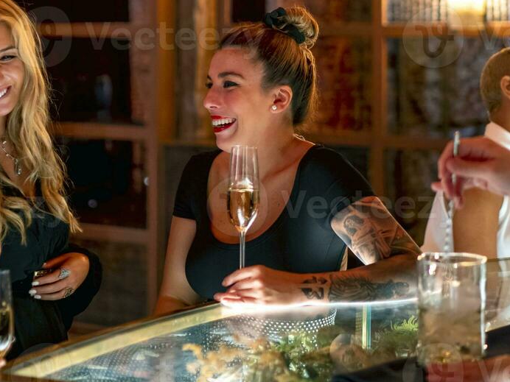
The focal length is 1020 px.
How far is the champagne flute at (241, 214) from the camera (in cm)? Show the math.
Endpoints: (242, 144), (242, 268)
Actual size: about 25.9 cm
Size in pixels = 268 - 144 = 124 px
Depth = focal length * actual size / size in pixels = 1020 * 25.9 / 124 = 213.0 cm
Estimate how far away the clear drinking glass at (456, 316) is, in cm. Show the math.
Endpoints: (451, 252), (449, 362)
Actual size: about 15.0 cm
Size in pixels = sqrt((451 - 449)^2 + (362 - 252)^2) = 110 px
Depth = focal length * actual size / size in pixels = 1020 * 15.0 / 110 = 139.1 cm
